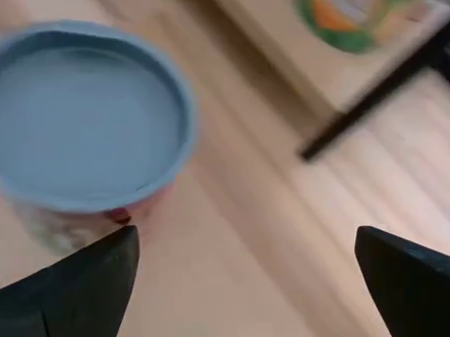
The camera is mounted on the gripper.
Alignment to the can near column 75, row 122, two components please: lateral and vertical. In metres, please.
You'd go 0.053 m to the left and 0.038 m up.

What is the depth value of the can near column 75, row 122? In metres, please.
Looks like 0.095 m.

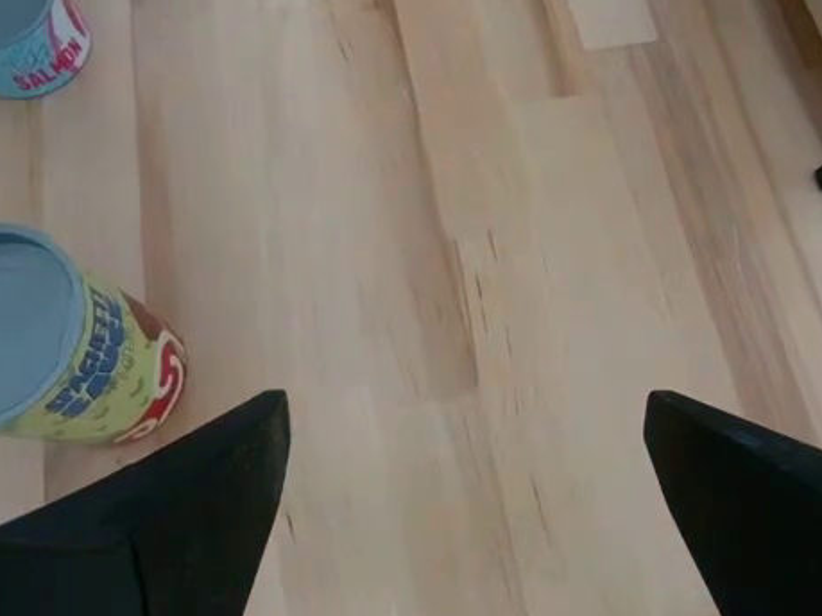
What is the depth value of the can near column 15, row 350? In metres, please.
Looks like 0.173 m.

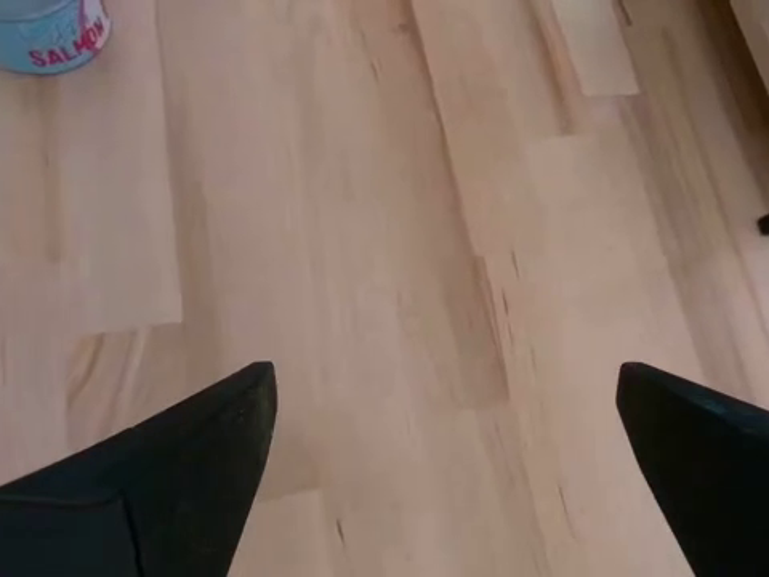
What is the depth value of the light-blue can near column 37, row 37? In metres, please.
Looks like 0.222 m.

